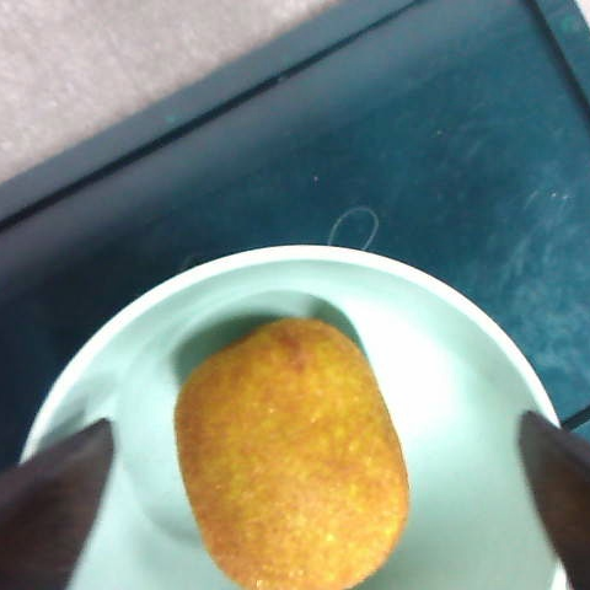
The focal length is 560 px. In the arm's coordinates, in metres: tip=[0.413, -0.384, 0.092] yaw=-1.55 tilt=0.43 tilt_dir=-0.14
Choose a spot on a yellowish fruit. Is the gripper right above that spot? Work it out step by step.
Yellowish fruit: at (291, 451)
Where the gripper would land: (319, 421)
Error right in the picture: about -0.007 m
Error up in the picture: about -0.007 m
Picture right, in the arm's axes = (cos(yaw), sin(yaw)) = (cos(-1.55), sin(-1.55)) = (0.021, -1.000)
Picture up, in the arm's axes = (-sin(yaw), cos(yaw)) = (1.000, 0.021)
Move = error right * picture right + error up * picture up = -0.007 * (0.021, -1.000) + (-0.007) * (1.000, 0.021) = (-0.007, 0.007) m
New position = tip + move = (0.413, -0.384) + (-0.007, 0.007) = (0.406, -0.377) m
Length of the move = sqrt((-0.007)^2 + 0.007^2) = 0.010 m
Lined up (within 0.02 m)? 0.010 < 0.02, so yes
